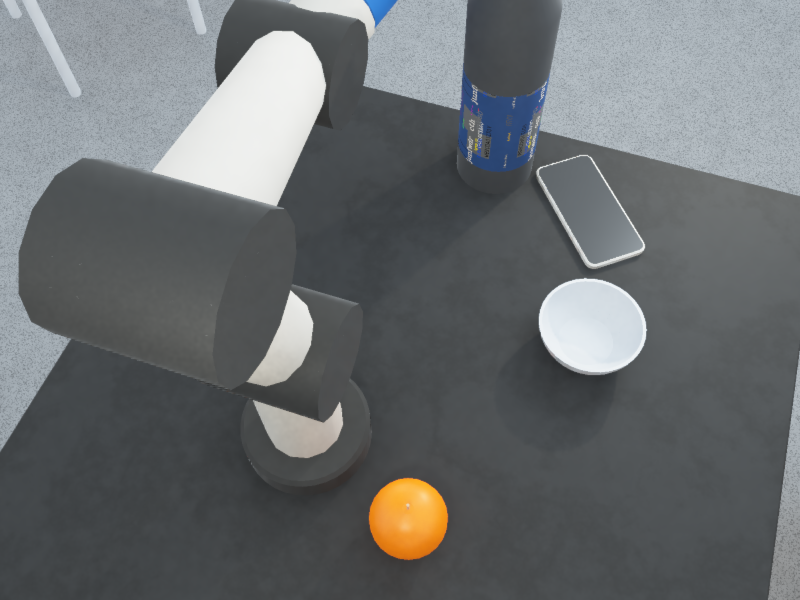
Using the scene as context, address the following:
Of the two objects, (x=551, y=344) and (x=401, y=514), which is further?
(x=551, y=344)

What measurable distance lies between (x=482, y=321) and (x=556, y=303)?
0.078 m

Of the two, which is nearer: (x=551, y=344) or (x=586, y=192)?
(x=551, y=344)

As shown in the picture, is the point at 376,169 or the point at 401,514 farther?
the point at 376,169

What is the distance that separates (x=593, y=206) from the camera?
91.0cm

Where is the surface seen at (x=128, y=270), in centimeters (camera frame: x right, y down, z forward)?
(-12.2, -1.3, 36.4)

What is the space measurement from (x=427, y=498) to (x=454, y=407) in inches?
4.99

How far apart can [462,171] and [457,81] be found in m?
1.277

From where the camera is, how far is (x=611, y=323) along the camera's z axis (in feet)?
2.741

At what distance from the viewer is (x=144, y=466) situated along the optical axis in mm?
776

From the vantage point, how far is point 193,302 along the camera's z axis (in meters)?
0.358

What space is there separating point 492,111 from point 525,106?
0.033m

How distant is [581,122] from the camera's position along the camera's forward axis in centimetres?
205.5

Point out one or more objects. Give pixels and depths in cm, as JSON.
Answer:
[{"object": "phone", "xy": [589, 212], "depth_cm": 90.6}]

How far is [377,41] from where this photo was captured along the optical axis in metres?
2.214

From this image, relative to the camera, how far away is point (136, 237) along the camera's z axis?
36.5cm

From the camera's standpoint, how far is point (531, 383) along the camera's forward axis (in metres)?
0.812

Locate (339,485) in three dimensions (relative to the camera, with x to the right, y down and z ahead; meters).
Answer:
(-0.057, 0.173, 0.759)
